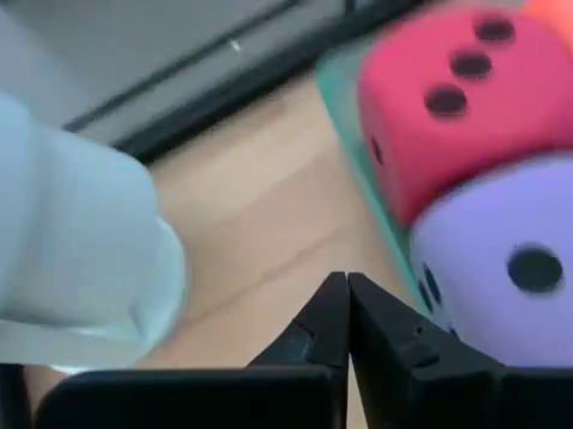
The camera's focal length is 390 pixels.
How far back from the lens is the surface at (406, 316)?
7.6 cm
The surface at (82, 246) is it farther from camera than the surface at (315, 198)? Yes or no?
no
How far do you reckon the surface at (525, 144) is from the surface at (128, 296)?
19.2 cm
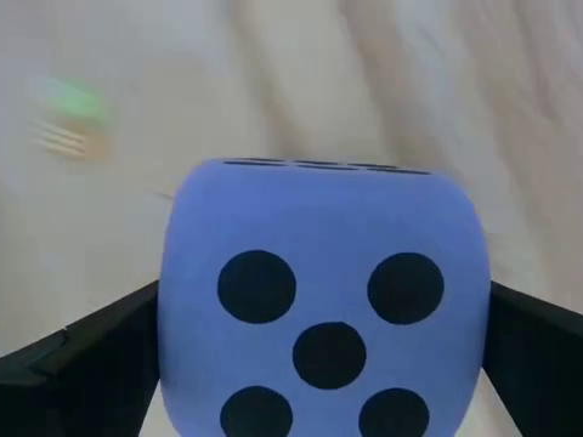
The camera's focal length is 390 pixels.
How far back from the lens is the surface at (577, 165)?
17.3 cm
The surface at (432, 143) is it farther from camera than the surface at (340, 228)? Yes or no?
yes
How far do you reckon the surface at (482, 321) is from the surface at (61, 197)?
18.4 cm
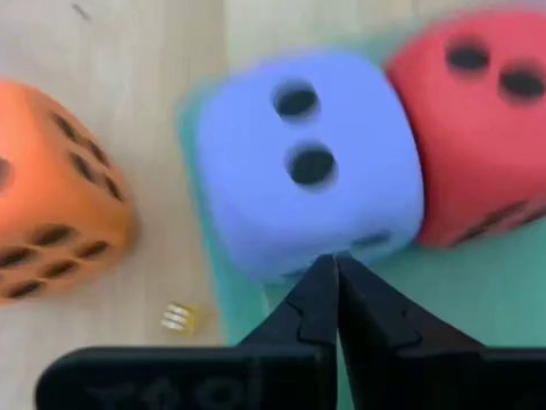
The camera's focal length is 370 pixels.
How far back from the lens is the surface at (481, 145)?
11.6 cm
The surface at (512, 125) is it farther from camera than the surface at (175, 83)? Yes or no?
no
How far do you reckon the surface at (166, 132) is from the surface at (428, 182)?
16.3 cm
